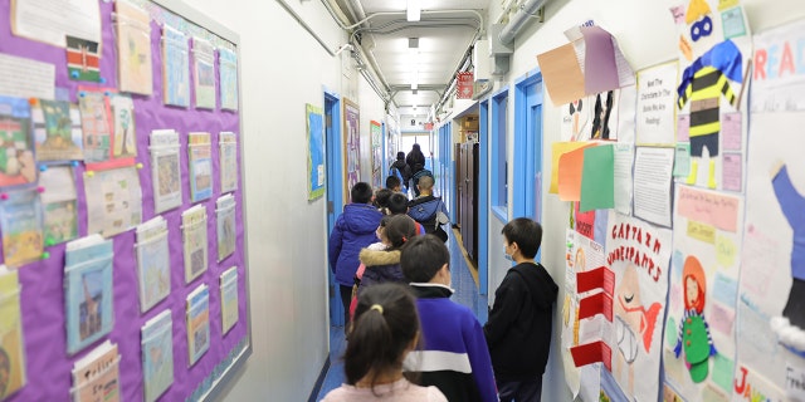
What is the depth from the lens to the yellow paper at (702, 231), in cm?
125.8
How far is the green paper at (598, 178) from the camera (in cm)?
179.7
